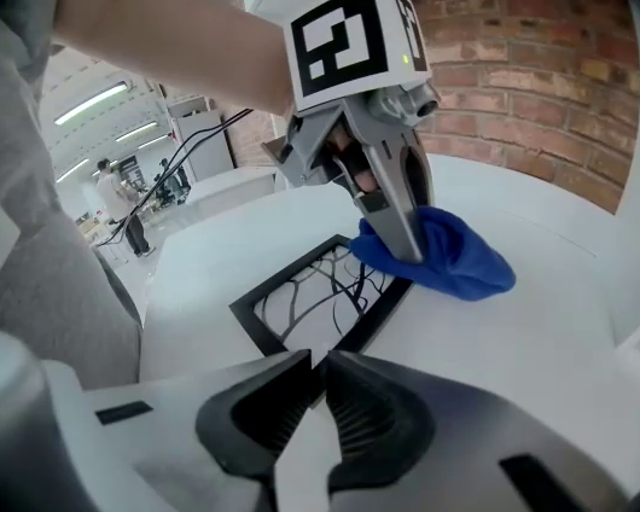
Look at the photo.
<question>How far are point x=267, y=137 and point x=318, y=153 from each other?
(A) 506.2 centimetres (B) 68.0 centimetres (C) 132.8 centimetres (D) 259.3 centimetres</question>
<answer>C</answer>
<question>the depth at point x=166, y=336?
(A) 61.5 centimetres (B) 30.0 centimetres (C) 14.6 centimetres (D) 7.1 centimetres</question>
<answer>C</answer>
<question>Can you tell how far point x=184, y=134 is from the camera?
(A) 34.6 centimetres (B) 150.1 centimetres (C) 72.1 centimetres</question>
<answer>B</answer>
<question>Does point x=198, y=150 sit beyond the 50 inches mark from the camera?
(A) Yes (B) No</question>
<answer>A</answer>
